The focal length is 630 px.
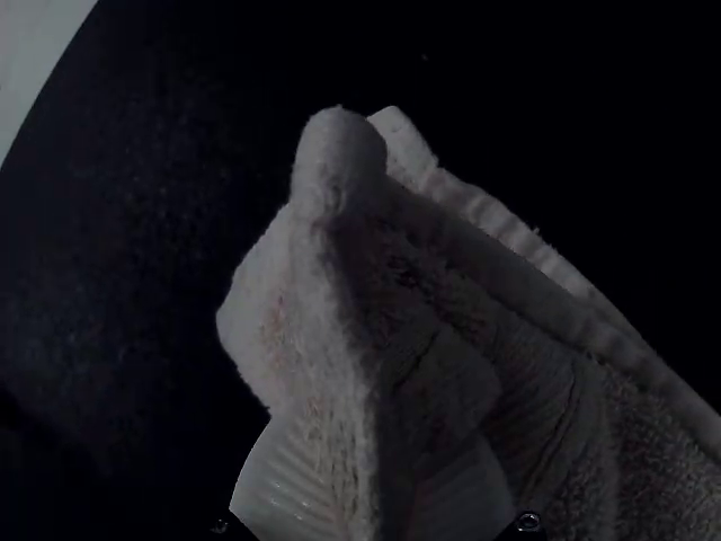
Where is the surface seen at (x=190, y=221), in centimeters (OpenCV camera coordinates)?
(-7.4, -2.5, 25.1)

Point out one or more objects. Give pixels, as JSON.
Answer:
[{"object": "towel", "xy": [338, 292]}]

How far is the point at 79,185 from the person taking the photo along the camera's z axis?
0.315 meters

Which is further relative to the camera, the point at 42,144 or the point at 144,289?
the point at 42,144

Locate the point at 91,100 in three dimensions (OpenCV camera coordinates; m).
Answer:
(-0.172, -0.112, 0.335)

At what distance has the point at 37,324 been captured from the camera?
0.308 m

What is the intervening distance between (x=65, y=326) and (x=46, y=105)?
0.193m

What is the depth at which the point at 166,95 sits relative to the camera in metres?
0.288

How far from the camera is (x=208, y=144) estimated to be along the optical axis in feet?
0.845

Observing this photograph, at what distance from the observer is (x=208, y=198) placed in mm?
248

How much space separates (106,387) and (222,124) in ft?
0.424

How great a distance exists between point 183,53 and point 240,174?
100mm

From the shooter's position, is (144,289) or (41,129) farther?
(41,129)

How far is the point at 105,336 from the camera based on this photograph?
26.7 centimetres

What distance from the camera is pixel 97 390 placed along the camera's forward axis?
26.2 cm

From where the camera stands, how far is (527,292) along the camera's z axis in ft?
0.487

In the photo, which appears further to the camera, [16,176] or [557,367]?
[16,176]

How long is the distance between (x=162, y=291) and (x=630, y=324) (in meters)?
0.186
